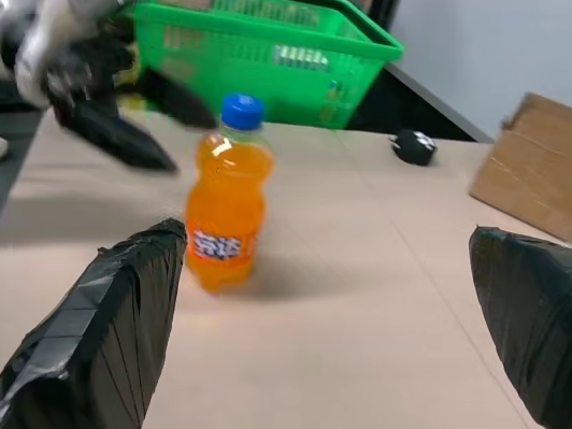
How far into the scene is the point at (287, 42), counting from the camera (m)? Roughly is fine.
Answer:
Roughly 0.60 metres from the viewpoint.
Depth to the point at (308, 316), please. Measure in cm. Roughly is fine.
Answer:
Approximately 34 centimetres.
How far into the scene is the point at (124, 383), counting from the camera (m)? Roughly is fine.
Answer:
I'd estimate 0.07 metres.
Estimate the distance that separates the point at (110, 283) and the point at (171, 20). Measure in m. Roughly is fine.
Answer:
About 0.58 metres, straight-line.
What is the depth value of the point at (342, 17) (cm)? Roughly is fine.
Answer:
The point at (342, 17) sits about 79 centimetres away.
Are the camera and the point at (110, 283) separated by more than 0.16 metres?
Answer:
Nope.
